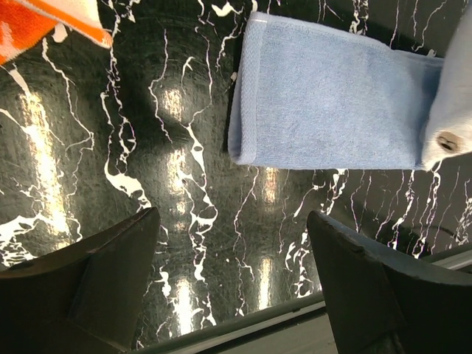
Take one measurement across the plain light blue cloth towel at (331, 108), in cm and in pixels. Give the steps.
Physical size ≈ 12.4 cm
Edge pixels: (320, 168), (347, 32)
Apparent size = √((347 − 320)² + (168 − 32)²) = 139 px
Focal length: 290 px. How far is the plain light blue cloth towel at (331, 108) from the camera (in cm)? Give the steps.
Depth = focal length × physical size ÷ apparent size = 290 × 12.4 ÷ 139 = 25.9 cm
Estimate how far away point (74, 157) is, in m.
0.204
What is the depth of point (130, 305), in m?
0.110
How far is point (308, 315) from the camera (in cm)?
38.2
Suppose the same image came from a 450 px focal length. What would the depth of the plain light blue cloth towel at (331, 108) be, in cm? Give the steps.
Depth = focal length × physical size ÷ apparent size = 450 × 12.4 ÷ 139 = 40.1 cm
